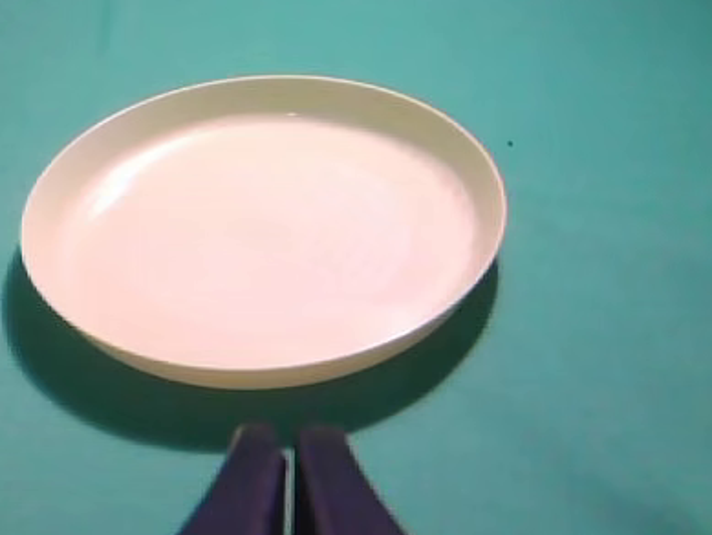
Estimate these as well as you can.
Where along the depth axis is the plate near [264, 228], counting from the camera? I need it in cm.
36.3 centimeters, roughly.
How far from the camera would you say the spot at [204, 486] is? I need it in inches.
Close to 10.8 inches.
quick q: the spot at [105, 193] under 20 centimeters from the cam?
no
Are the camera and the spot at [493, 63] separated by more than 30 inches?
no
